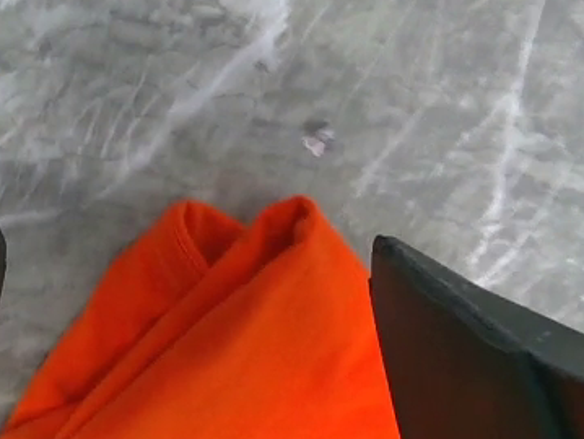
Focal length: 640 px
the spot at <65, 438> camera range: 19.7 cm
the spot at <322, 109> camera range: 22.7 cm
the spot at <26, 379> camera range: 20.8 cm
the spot at <537, 34> camera range: 26.1 cm
the spot at <555, 425> camera range: 7.6 cm
